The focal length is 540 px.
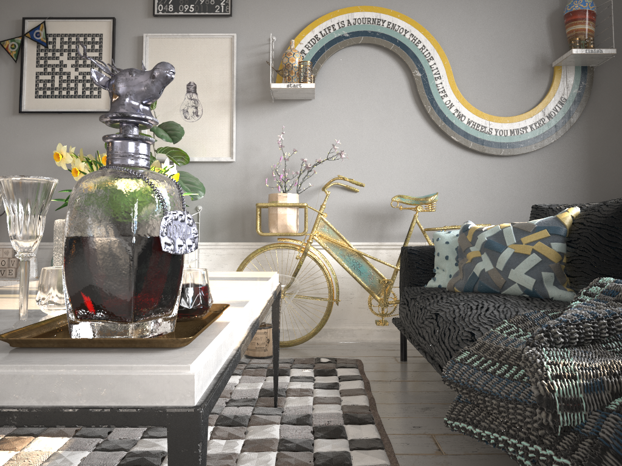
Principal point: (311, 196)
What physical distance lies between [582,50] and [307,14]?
5.37 feet

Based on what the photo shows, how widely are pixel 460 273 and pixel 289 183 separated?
1.36 m

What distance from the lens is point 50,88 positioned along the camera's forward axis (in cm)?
334

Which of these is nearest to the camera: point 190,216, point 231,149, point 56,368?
point 56,368

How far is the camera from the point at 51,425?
1.86 ft

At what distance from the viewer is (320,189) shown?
10.9ft

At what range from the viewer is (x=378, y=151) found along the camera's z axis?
3.33 metres

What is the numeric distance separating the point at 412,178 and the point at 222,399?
1.82 meters

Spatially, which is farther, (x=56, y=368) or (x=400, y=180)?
(x=400, y=180)

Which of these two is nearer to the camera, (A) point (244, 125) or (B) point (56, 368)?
(B) point (56, 368)

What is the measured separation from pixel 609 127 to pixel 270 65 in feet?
6.96

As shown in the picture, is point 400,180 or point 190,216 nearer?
point 190,216

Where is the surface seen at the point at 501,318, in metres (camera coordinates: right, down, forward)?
(0.57, 0.36, 1.60)

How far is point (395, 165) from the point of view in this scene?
3.32 m

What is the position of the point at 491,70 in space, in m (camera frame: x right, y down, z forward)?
(1.13, -0.79, 3.36)

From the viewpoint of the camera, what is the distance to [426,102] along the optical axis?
10.9 feet

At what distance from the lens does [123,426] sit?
57 cm

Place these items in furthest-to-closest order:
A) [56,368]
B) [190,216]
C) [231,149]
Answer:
1. [231,149]
2. [190,216]
3. [56,368]

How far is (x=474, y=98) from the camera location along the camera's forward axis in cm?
335

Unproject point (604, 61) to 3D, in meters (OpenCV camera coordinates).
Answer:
(1.83, -0.84, 3.36)

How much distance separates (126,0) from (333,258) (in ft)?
6.84

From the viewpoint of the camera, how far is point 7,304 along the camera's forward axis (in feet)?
3.54

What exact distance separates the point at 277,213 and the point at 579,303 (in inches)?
76.6
